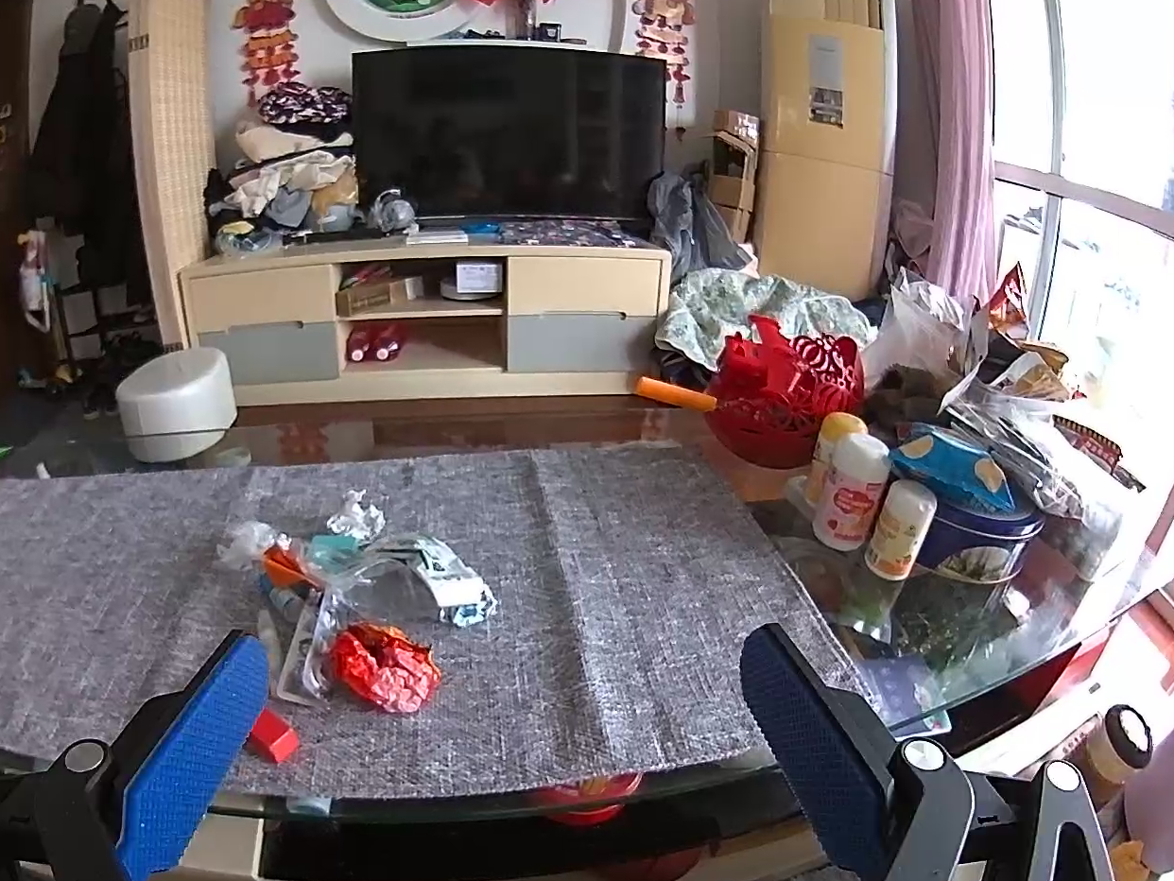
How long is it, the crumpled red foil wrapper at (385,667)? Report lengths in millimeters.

72 millimeters

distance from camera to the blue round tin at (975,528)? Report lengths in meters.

0.401 meters

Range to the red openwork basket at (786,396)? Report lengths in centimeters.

56.7 centimeters

